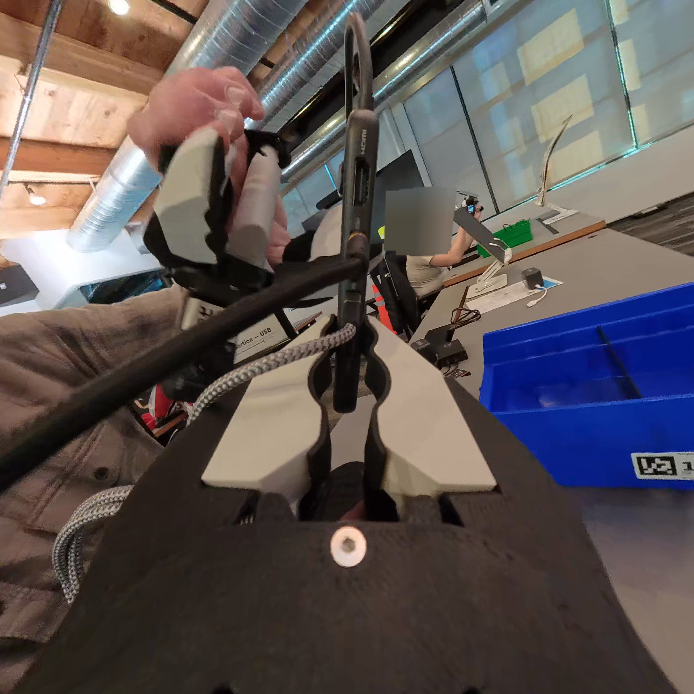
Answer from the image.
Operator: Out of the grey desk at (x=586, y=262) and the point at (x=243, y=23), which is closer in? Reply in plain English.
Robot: In the depth comparison of the grey desk at (x=586, y=262) and the point at (x=243, y=23), the closer one is the grey desk at (x=586, y=262).
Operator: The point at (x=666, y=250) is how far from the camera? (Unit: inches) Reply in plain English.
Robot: Measured from the camera, the point at (x=666, y=250) is 32.2 in away.
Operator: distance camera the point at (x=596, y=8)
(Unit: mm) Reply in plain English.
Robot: From the viewpoint of this photo, the point at (x=596, y=8) is 3171 mm away.
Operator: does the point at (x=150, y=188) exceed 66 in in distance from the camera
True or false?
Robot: true
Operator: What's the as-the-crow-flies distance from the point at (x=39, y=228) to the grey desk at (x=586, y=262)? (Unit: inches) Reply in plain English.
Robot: Going straight from the point at (x=39, y=228) to the grey desk at (x=586, y=262) covers 214.3 in.
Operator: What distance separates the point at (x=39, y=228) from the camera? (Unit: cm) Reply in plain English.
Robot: Looking through the camera, the point at (x=39, y=228) is about 360.3 cm away.
